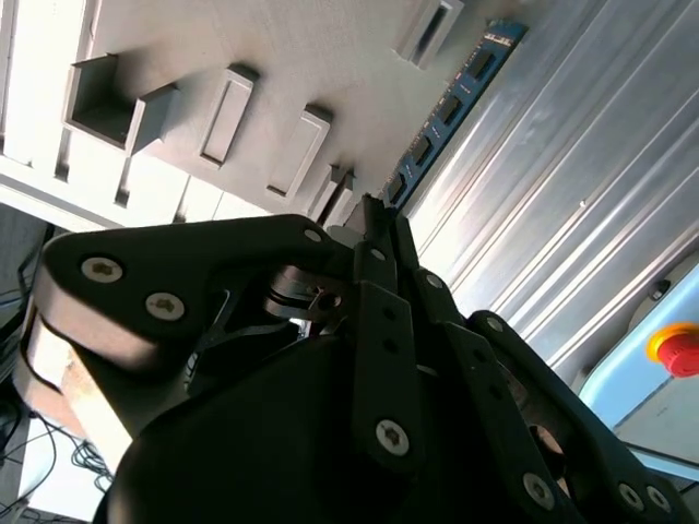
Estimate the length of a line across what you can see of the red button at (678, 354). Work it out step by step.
Actual size ≈ 2.9 cm
Endpoints: (678, 334), (678, 377)
Size in pixels = 377 − 334 = 43 px
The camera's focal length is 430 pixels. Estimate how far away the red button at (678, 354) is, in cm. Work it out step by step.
Depth = focal length × actual size ÷ size in pixels = 430 × 2.9 ÷ 43 = 29.0 cm
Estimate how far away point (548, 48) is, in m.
0.238
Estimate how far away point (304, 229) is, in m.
0.119
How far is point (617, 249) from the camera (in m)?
0.305
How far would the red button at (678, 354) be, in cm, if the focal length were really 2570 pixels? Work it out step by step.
Depth = focal length × actual size ÷ size in pixels = 2570 × 2.9 ÷ 43 = 173.3 cm
